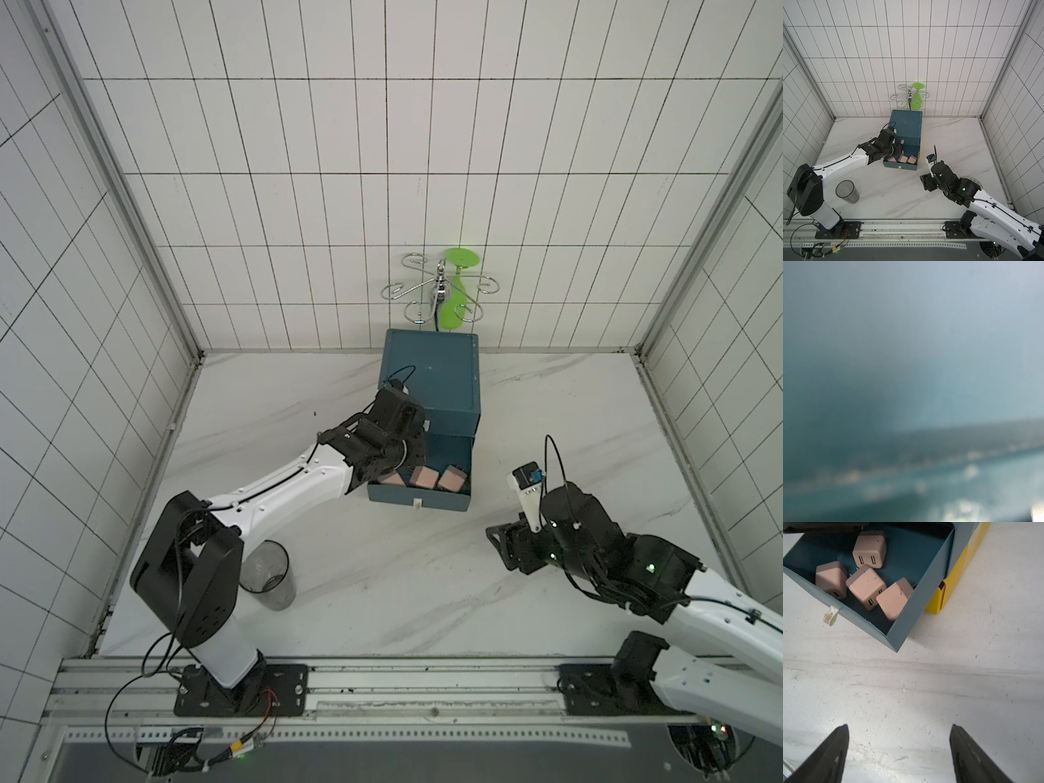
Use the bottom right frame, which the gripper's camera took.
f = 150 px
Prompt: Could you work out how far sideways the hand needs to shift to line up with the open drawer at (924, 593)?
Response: 3 centimetres right, roughly.

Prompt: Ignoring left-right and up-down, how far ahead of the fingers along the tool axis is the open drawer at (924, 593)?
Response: Still 12 centimetres.

